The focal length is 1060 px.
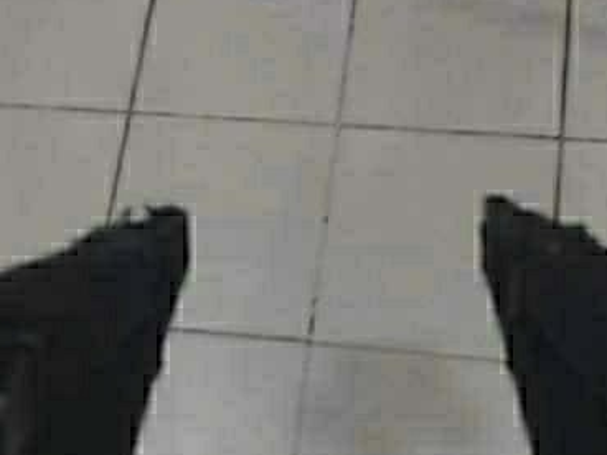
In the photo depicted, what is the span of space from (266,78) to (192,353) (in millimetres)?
370

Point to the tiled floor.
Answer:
(345,208)

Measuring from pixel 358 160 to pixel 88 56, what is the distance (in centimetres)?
39.8

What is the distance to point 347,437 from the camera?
4.164ft

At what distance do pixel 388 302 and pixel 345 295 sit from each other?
0.053 meters

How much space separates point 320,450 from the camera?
1269mm

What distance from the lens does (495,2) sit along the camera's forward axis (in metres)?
1.387

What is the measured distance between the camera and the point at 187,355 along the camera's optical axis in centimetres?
132.2

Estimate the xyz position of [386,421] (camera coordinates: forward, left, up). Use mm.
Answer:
(1270, -98, -228)

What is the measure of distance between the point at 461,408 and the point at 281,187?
0.356 meters

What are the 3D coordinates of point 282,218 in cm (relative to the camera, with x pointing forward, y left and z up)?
(135.8, 2.6, 1.2)

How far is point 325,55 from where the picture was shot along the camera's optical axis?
1403 millimetres

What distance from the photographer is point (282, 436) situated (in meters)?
1.279

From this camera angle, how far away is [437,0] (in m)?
1.399

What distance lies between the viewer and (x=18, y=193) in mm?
1414
